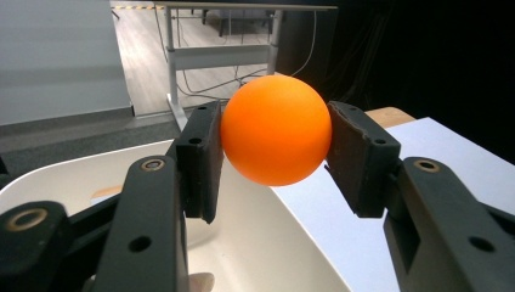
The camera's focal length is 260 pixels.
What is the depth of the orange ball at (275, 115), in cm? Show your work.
Physical size ≈ 4.4 cm
Edges: (275, 76), (275, 185)
Size in the image = 185 − 76 = 109 px
Distance = focal length × physical size / size in the image = 260 × 4.4 / 109 = 10.5 cm
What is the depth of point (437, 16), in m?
1.250
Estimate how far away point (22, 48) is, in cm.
131.0
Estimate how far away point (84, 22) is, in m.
1.365
